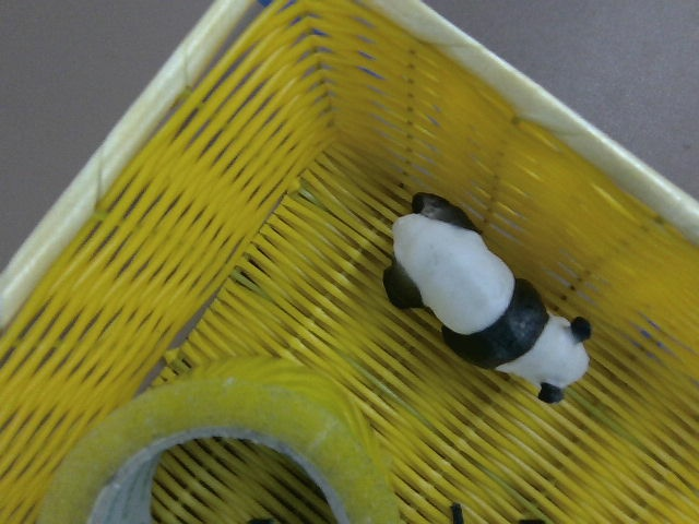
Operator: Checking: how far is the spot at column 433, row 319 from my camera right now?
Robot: ~205 mm
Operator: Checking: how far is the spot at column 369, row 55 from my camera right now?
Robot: ~167 mm
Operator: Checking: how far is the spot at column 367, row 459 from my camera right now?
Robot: ~153 mm
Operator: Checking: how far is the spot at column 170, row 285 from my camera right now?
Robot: ~185 mm
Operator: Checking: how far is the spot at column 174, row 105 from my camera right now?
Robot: ~150 mm
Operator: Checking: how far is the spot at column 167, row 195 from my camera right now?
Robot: ~164 mm
